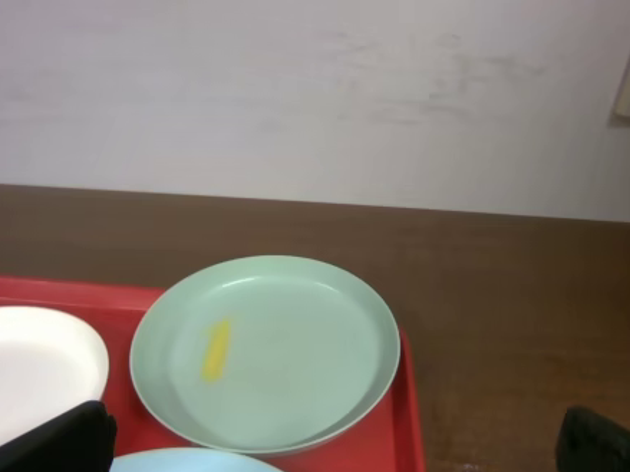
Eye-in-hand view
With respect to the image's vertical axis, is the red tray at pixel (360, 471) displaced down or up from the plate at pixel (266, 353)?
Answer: Down.
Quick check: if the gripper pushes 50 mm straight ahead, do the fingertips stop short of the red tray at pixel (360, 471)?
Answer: Yes.
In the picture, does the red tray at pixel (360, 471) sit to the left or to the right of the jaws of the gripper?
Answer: Right.
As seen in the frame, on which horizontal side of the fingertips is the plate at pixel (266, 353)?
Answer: Left.
